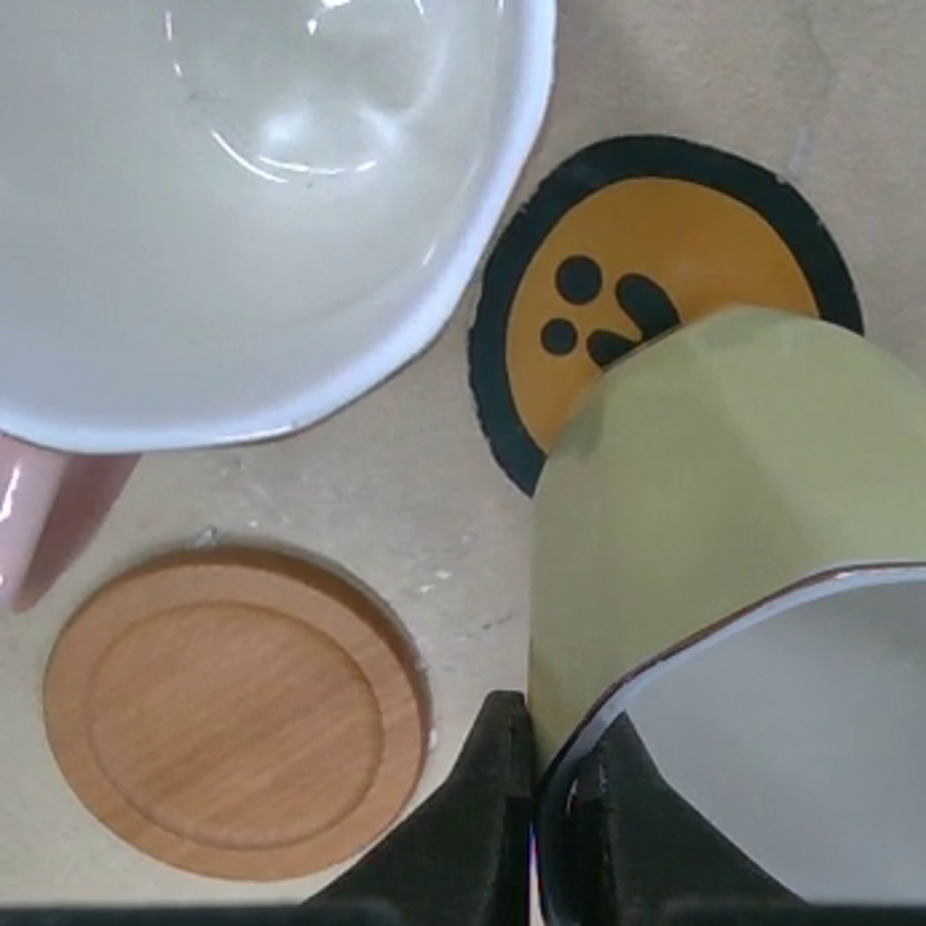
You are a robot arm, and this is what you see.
Query: To drag the tan coaster near (x=236, y=705) across to the orange black-rimmed coaster near (x=646, y=236), does it go up or down in the image?
Result: up
Query: Answer right or left: where is the yellow-green mug relative to the tan coaster near (x=236, y=705) in the photo?
Result: right
Query: With the orange black-rimmed coaster near (x=646, y=236) as the goal, is the required motion of the tan coaster near (x=236, y=705) to the left or to the right in the image?
Result: right
Query: which direction in depth does the yellow-green mug travel to get to the tan coaster near (x=236, y=705): farther from the camera or closer to it?
Result: farther
Query: Compared with the yellow-green mug, is the orange black-rimmed coaster near (x=646, y=236) down or up in the picture?
Result: up
